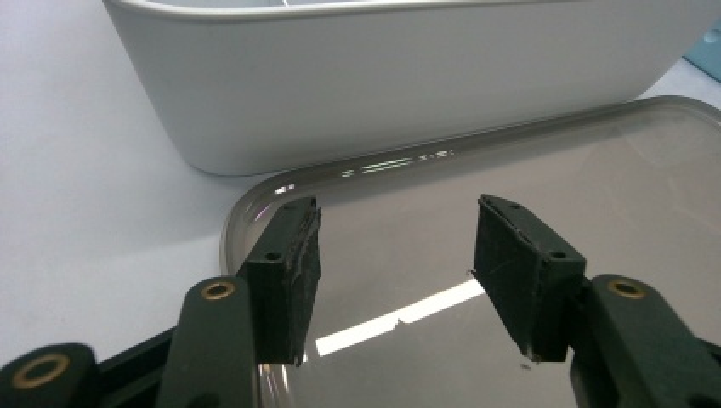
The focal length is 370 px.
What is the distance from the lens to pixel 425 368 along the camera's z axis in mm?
127

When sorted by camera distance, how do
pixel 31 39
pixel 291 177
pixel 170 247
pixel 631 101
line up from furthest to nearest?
pixel 631 101
pixel 31 39
pixel 291 177
pixel 170 247

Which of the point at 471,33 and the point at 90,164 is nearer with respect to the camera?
the point at 471,33

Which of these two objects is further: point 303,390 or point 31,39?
point 31,39

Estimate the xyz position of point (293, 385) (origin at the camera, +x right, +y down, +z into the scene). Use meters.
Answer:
(-0.022, 0.059, 0.119)

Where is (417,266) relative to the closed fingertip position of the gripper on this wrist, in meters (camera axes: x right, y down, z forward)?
(0.013, 0.018, 0.037)

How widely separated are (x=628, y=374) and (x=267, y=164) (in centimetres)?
13.9

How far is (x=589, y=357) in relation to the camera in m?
0.065

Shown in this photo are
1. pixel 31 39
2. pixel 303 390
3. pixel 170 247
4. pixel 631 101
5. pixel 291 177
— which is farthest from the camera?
pixel 631 101

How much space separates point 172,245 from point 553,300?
0.432ft

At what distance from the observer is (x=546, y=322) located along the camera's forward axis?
7.4cm

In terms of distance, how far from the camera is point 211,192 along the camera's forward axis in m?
0.159

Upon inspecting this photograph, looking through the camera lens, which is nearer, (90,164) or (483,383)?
(483,383)

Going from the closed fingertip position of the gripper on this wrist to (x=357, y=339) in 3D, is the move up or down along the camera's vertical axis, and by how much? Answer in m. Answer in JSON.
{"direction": "down", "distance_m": 0.040}

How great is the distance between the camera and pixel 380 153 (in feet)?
0.590

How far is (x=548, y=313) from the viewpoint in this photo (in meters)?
0.073

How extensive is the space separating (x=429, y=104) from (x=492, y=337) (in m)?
0.099

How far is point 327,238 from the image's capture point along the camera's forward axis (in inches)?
6.02

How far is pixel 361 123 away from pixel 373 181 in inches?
1.16

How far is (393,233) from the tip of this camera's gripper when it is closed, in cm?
4.6

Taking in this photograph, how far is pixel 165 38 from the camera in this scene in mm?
104

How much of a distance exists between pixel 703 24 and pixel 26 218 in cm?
32.8

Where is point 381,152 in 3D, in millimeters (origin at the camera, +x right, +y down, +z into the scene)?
(10, -25, 180)

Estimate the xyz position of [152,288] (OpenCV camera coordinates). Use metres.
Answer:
(-0.075, 0.030, 0.132)

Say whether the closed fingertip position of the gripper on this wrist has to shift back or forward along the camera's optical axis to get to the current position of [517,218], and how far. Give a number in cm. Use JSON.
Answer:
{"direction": "back", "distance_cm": 2.7}

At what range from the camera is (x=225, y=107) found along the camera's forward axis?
0.128 metres

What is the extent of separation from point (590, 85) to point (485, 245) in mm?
158
